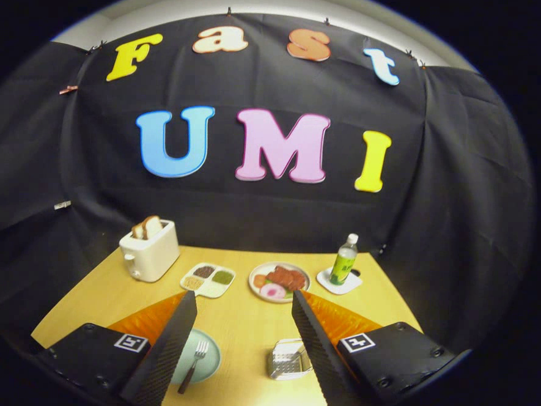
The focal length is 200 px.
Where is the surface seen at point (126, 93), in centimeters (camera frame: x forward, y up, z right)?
(56.6, 56.5, -59.4)

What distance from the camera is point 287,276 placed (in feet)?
2.004

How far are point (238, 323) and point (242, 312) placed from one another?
0.047m

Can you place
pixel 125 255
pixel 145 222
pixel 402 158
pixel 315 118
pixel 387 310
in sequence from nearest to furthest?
pixel 387 310
pixel 125 255
pixel 145 222
pixel 315 118
pixel 402 158

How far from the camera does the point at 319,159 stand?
746 mm

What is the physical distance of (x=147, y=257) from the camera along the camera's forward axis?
1.703 feet

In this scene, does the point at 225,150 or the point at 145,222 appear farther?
the point at 225,150

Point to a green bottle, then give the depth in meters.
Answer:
[345, 260], 0.533 meters

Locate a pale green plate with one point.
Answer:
(209, 358)

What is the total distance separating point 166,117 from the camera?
63.8 centimetres

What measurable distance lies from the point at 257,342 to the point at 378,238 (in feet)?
2.655

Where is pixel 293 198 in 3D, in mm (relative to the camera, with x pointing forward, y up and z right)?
(797, 22, 93)

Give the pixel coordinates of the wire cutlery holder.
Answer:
[290, 358]

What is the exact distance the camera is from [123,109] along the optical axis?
59.2 centimetres

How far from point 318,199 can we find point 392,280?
0.680m

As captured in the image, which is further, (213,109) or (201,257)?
(201,257)

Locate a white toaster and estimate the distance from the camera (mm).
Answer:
[150, 252], 532 mm

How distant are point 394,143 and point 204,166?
0.824m

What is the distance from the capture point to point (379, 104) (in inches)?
26.42

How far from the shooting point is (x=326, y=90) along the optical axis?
2.122ft

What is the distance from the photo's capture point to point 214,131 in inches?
26.81
